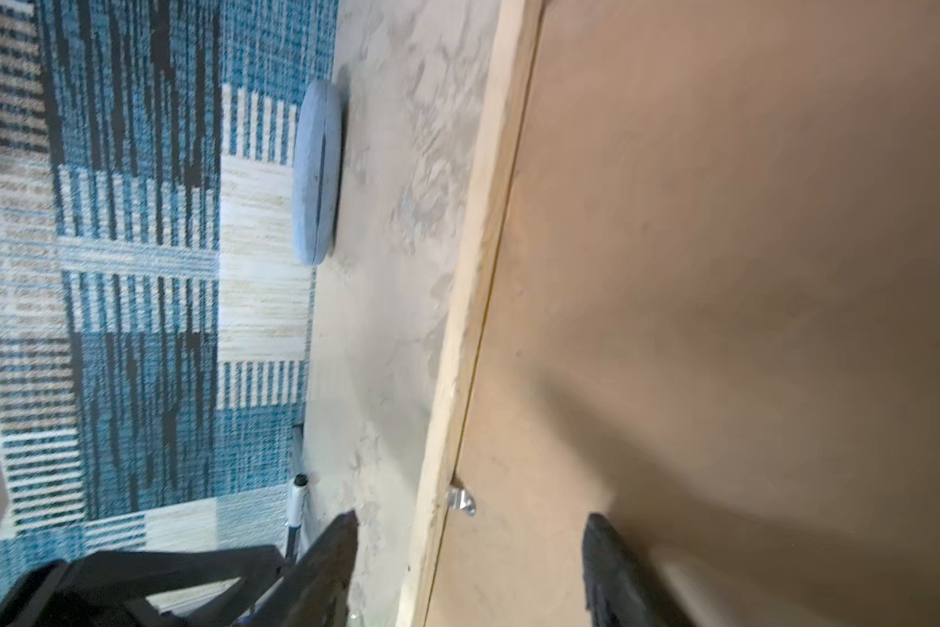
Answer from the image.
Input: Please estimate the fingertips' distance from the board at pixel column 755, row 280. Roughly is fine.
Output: 3 in
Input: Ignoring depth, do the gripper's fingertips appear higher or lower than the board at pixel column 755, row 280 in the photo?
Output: lower
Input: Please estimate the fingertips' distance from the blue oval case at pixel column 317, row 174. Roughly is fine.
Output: 13 in
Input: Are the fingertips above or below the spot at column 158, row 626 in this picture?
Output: above
